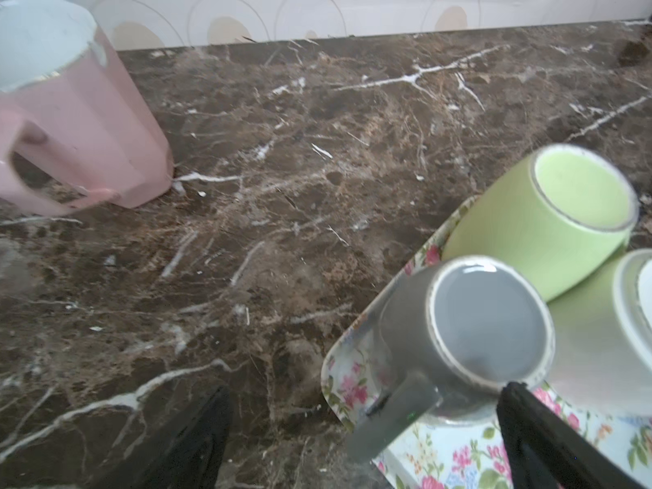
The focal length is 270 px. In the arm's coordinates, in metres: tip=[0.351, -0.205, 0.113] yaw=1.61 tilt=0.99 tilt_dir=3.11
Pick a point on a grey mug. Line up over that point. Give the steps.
Grey mug: pixel (463, 333)
Going straight down, the gripper lands at: (346, 407)
Gap right in the picture ~ 0.040 m
Gap up in the picture ~ 0.021 m
Picture right, in the arm's axes = (cos(yaw), sin(yaw)) = (cos(1.61), sin(1.61)) = (-0.039, 0.999)
Picture up, in the arm's axes = (-sin(yaw), cos(yaw)) = (-0.999, -0.039)
Move = gap right * picture right + gap up * picture up = 0.040 * (-0.039, 0.999) + 0.021 * (-0.999, -0.039) = (-0.023, 0.039) m
Goal = tip + move = (0.351, -0.205) + (-0.023, 0.039) = (0.328, -0.166) m
Distance to move = sqrt((-0.023)**2 + 0.039**2) = 0.045 m
Already lined up (within 0.02 m)? 0.045 >= 0.02, so no
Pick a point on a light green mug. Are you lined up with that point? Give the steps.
Light green mug: pixel (552, 218)
Going straight down, the gripper lands at: (346, 407)
Gap right in the picture ~ 0.096 m
Gap up in the picture ~ 0.074 m
Picture right, in the arm's axes = (cos(yaw), sin(yaw)) = (cos(1.61), sin(1.61)) = (-0.039, 0.999)
Picture up, in the arm's axes = (-sin(yaw), cos(yaw)) = (-0.999, -0.039)
Move = gap right * picture right + gap up * picture up = 0.096 * (-0.039, 0.999) + 0.074 * (-0.999, -0.039) = (-0.078, 0.093) m
Goal = tip + move = (0.351, -0.205) + (-0.078, 0.093) = (0.273, -0.112) m
Distance to move = sqrt((-0.078)**2 + 0.093**2) = 0.121 m
Lined up (within 0.02 m)? 0.121 >= 0.02, so no
